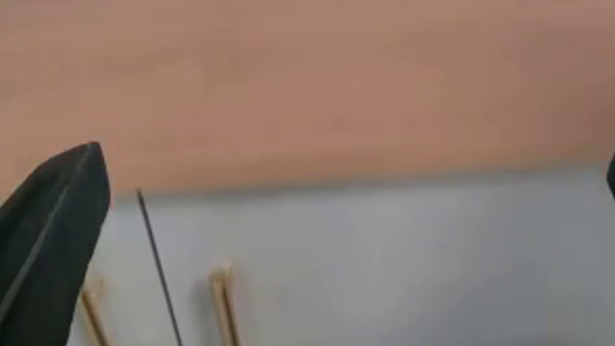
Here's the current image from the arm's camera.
How far is the spot at pixel (274, 217) from me, looking through this camera (millimeters)? Answer: 363
What's the range from the camera to the spot at pixel (324, 226) (millimeters)? Answer: 371
Can you estimate how far the spot at pixel (274, 217) is from the spot at pixel (324, 226) (millimeters)? Answer: 29
Could you estimate how far the spot at pixel (401, 142) is from the camera (millimeters)? Answer: 352
